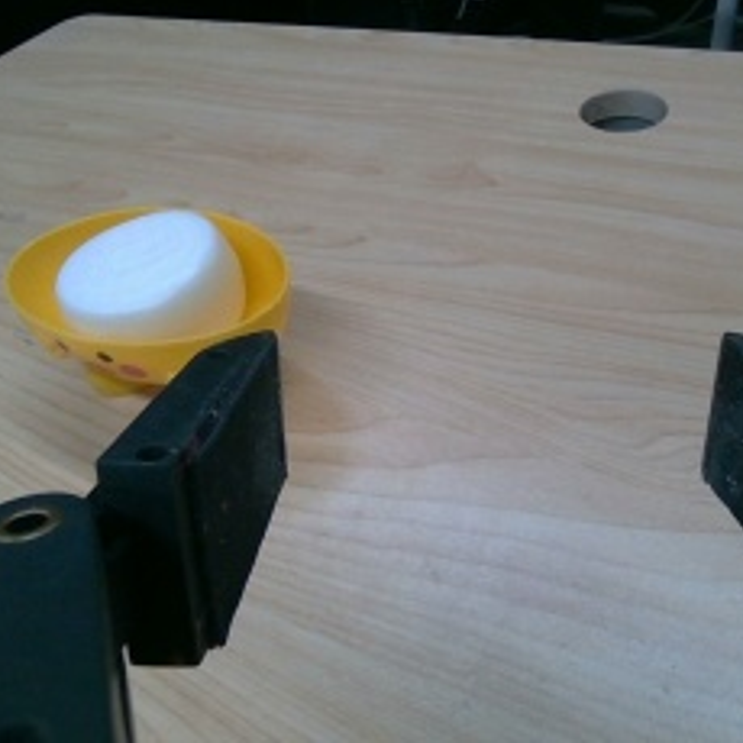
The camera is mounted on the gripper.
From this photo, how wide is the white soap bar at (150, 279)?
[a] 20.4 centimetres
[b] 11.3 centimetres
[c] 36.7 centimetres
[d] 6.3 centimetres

[d]

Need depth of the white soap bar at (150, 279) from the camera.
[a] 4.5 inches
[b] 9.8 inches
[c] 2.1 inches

[b]

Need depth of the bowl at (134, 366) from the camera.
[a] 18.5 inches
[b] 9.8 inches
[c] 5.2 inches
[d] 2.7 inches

[b]

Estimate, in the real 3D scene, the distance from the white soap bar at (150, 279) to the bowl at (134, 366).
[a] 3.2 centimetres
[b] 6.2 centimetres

[a]

